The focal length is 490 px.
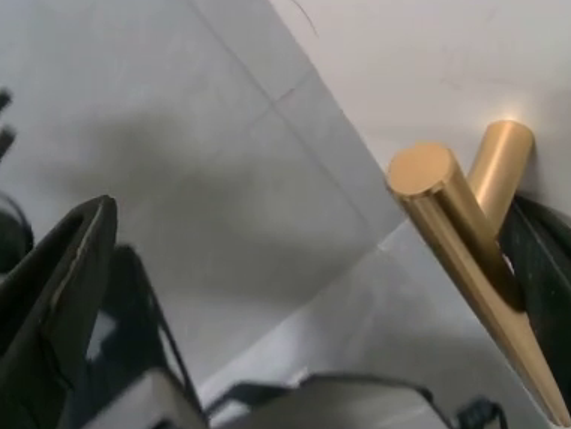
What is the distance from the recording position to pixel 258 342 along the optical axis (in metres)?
1.033

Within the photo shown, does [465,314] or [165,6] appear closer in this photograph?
[165,6]

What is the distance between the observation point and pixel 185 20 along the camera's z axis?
0.570 metres

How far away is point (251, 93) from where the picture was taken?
0.658 meters

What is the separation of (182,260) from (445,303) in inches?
17.52

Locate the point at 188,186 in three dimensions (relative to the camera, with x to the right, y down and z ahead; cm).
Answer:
(-14.4, -4.1, 72.0)

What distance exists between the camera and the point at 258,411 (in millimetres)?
614

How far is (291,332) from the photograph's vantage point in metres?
1.000

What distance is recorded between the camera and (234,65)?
0.626 meters

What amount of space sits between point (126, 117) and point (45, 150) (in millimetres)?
112

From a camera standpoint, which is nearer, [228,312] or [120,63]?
[120,63]

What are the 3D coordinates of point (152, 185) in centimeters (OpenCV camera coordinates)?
(-19.2, -4.2, 69.8)

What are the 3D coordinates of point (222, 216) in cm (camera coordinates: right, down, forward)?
(-10.1, 0.3, 77.5)

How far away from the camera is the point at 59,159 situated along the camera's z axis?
0.630 meters

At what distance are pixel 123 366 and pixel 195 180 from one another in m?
0.342

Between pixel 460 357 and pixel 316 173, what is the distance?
36.5 cm

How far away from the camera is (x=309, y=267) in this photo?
91.8 cm

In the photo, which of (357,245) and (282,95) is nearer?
(282,95)

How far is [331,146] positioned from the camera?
2.479 ft

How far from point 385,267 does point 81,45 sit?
635mm

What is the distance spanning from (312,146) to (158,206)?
0.248 metres
